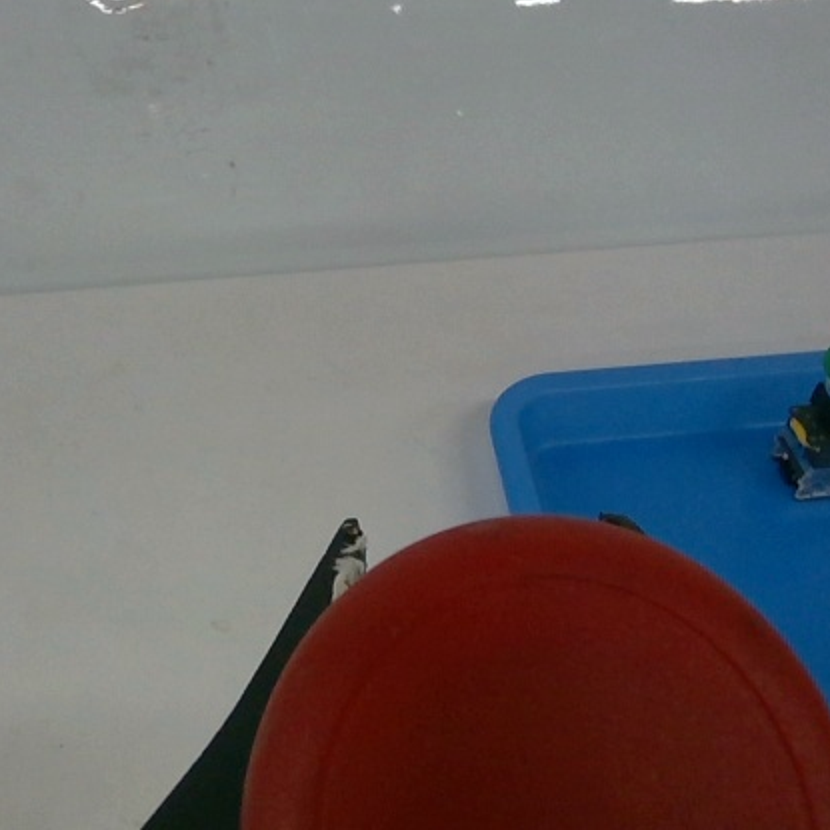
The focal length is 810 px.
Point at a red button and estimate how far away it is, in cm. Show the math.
Position in the image: (557, 681)
Opposite edges: (283, 673), (809, 673)
Apparent size = 809 - 283 = 526 px
Physical size ≈ 4.5 cm
Depth = focal length × physical size / apparent size = 810 × 4.5 / 526 = 6.9 cm
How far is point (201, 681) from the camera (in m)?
0.320
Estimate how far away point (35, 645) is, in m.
0.331
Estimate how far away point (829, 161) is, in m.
0.556
